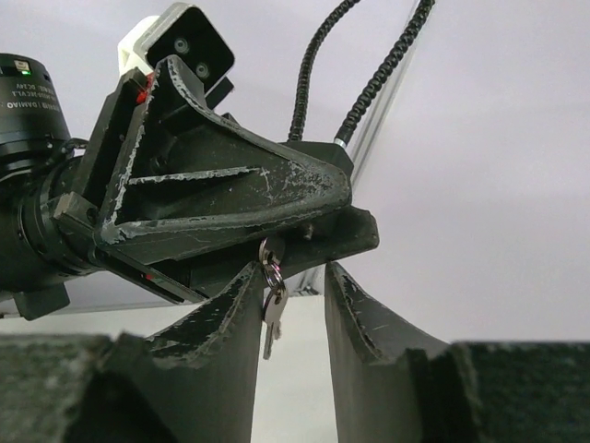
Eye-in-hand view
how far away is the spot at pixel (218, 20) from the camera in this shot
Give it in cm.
Approx. 65.1 cm.
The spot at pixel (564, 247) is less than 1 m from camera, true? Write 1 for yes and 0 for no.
1
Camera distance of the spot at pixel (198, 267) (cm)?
Approx. 16.4 cm.
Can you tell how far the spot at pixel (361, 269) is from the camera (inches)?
Approx. 38.1 in.
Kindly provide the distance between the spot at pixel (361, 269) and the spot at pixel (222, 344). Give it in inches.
Approx. 36.0 in.
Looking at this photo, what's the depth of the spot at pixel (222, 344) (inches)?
Approx. 2.9 in.
